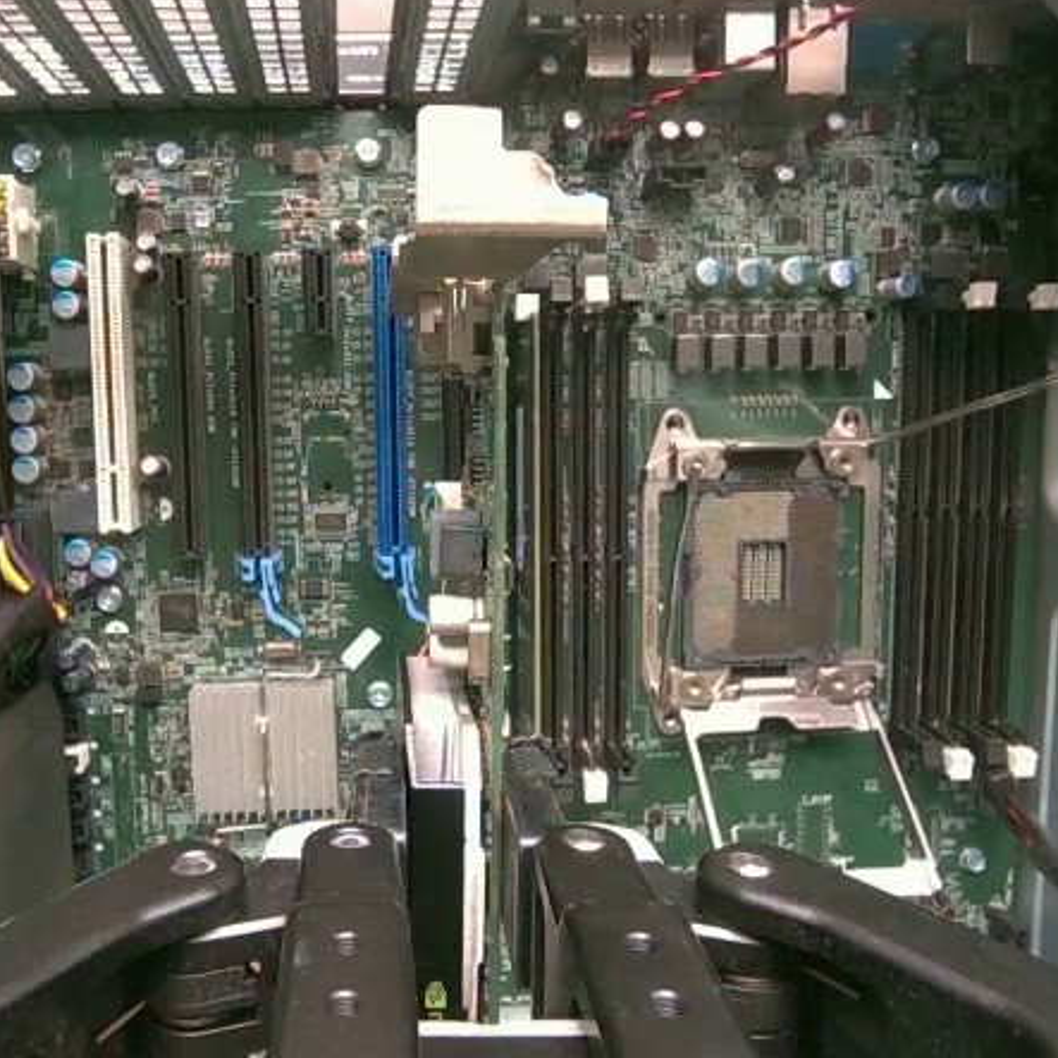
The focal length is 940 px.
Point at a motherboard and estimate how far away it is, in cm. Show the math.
Pixel: (605, 490)
Edges: (11, 417), (1019, 482)
Size in the image = √((1019 − 11)² + (482 − 417)²) = 1010 px
True size ≈ 31.1 cm
Distance = focal length × true size ÷ size in the image = 940 × 31.1 ÷ 1010 = 28.9 cm
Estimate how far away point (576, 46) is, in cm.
26.8
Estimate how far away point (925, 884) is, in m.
0.26
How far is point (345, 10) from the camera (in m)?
0.21
